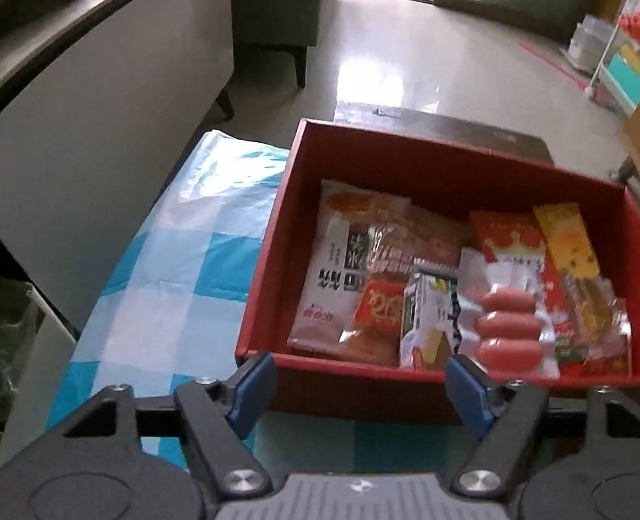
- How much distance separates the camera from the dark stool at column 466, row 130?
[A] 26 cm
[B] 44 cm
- B
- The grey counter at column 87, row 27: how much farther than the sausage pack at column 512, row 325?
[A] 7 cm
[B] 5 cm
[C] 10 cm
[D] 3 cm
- A
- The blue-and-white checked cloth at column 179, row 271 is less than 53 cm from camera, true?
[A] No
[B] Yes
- B
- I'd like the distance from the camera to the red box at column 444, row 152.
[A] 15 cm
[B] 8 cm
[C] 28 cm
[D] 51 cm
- C
